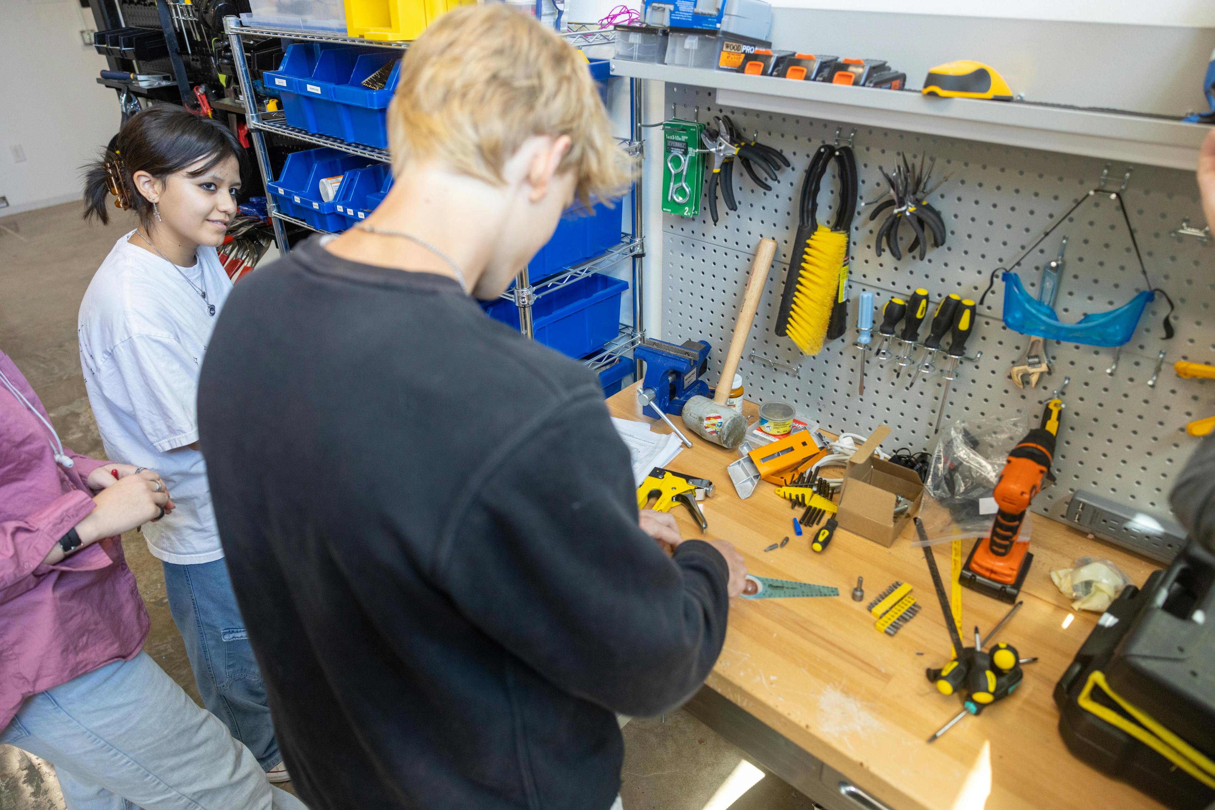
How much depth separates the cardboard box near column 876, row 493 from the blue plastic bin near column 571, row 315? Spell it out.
Forty-six centimetres.
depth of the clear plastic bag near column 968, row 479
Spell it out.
One hundred sixteen centimetres.
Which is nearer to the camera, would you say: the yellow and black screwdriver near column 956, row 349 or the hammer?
The yellow and black screwdriver.
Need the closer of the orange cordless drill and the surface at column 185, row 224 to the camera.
The orange cordless drill.
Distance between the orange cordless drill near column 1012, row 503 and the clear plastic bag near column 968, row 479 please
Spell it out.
Thirteen centimetres.
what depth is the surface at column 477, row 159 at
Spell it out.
Sixty-six centimetres.
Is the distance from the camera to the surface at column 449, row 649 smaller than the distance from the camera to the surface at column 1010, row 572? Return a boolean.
True
